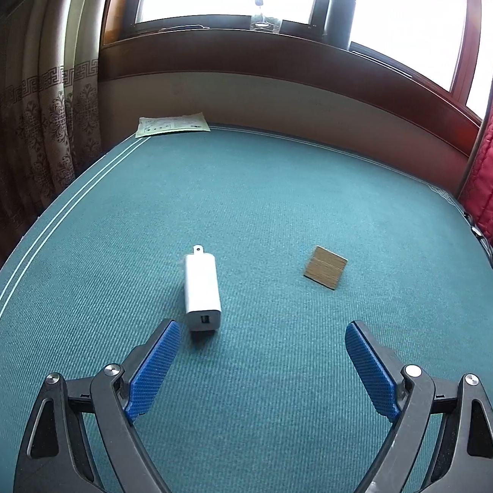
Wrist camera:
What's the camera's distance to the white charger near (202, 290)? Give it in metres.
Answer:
The camera is separated from the white charger near (202, 290) by 0.133 metres.
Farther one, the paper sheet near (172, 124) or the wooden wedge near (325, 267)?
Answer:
Comparing the paper sheet near (172, 124) with the wooden wedge near (325, 267), the object at greater depth is the paper sheet.
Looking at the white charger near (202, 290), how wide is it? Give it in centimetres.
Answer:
Measured across, the white charger near (202, 290) comes to 2.1 centimetres.
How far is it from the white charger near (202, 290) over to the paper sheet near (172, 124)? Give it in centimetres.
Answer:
Between the white charger near (202, 290) and the paper sheet near (172, 124), the distance is 41.0 centimetres.
